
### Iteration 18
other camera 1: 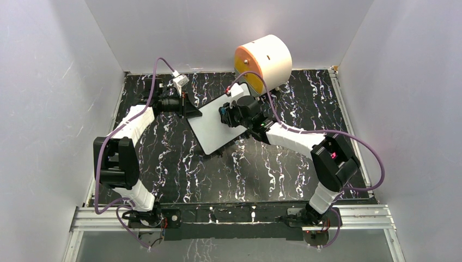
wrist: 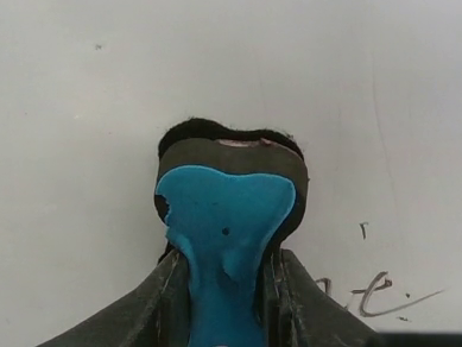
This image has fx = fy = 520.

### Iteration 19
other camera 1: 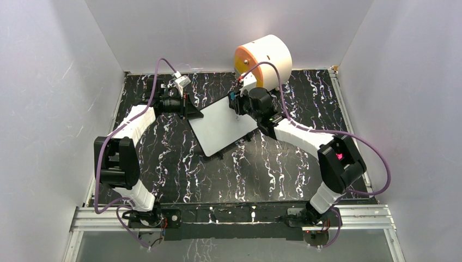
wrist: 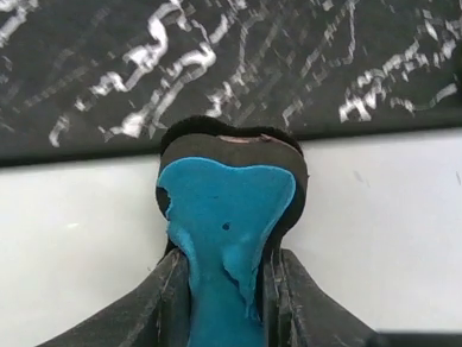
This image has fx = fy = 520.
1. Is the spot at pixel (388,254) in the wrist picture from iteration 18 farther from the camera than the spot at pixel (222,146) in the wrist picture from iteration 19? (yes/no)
Yes
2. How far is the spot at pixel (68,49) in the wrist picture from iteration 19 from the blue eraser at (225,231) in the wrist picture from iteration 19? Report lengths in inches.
13.3 inches
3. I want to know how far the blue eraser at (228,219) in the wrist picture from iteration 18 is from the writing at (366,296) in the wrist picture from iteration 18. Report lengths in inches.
2.7 inches
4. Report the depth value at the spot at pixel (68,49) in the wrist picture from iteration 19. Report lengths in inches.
16.4 inches
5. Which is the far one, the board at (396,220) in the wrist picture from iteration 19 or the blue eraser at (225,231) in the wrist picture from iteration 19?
The board
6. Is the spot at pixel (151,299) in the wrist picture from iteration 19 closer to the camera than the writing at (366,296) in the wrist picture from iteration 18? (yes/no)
Yes
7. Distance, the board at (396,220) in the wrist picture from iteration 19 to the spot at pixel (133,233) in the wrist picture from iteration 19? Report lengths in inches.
3.2 inches
